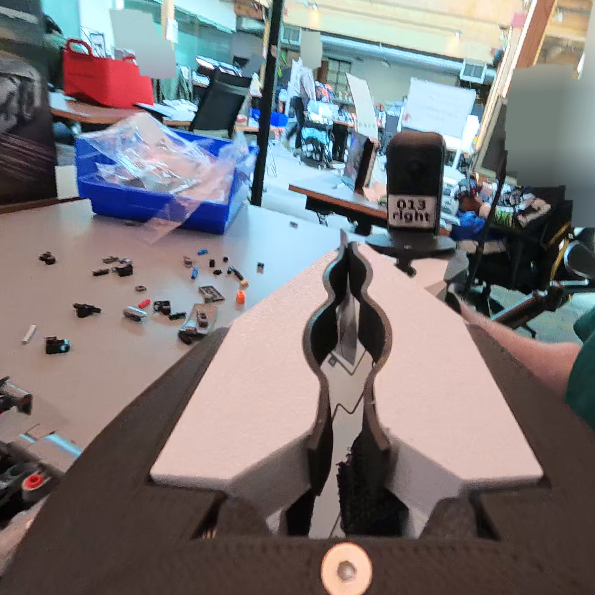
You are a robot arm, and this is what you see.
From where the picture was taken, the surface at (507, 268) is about 191.1 centimetres away.
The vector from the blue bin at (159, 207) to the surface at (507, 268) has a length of 181.3 centimetres.
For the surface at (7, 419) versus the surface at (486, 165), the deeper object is the surface at (486, 165).
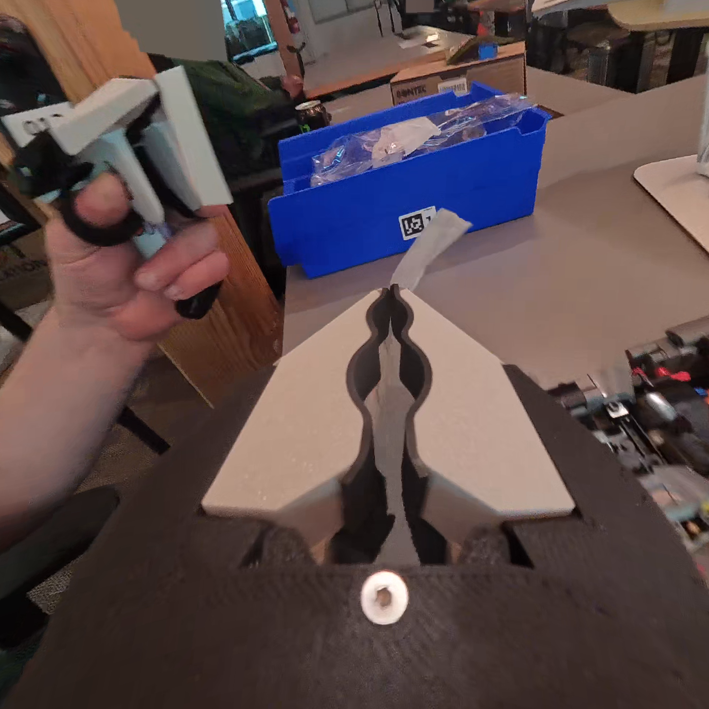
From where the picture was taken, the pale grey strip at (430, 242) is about 15.2 centimetres away.
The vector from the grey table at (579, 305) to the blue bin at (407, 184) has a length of 19.5 centimetres.
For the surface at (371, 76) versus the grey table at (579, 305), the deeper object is the surface at (371, 76).
